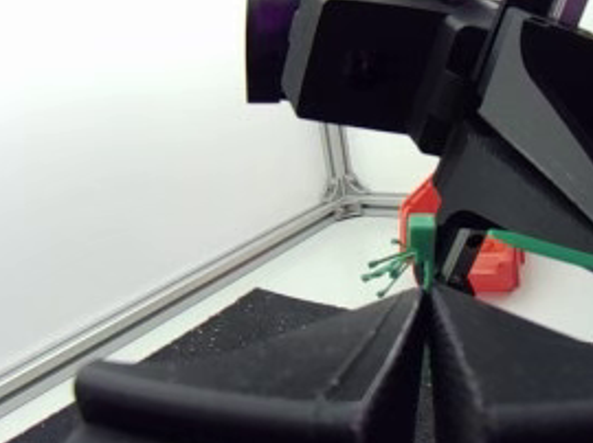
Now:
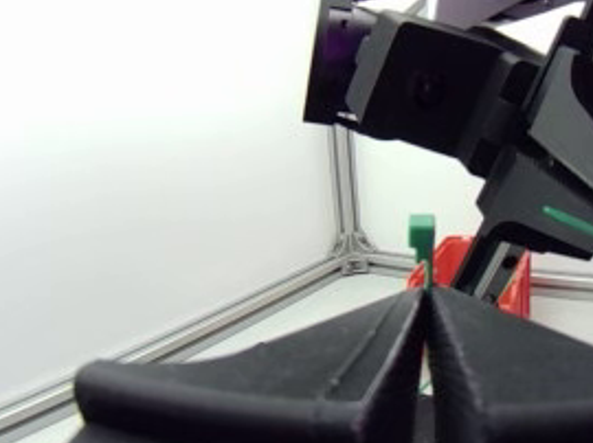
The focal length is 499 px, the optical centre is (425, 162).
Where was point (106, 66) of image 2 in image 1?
[83, 20]
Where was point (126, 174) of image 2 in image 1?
[109, 127]
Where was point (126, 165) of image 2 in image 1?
[108, 118]
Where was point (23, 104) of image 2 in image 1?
[1, 63]
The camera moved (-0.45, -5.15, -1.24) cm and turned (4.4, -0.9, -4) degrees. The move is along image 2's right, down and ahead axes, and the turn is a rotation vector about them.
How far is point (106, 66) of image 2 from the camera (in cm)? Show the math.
In image 1: (83, 20)
Lens distortion: too large to triangulate
Depth ≈ 58.4 cm
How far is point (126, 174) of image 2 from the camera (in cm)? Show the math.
In image 1: (109, 127)
Lens distortion: too large to triangulate
Depth ≈ 62.3 cm
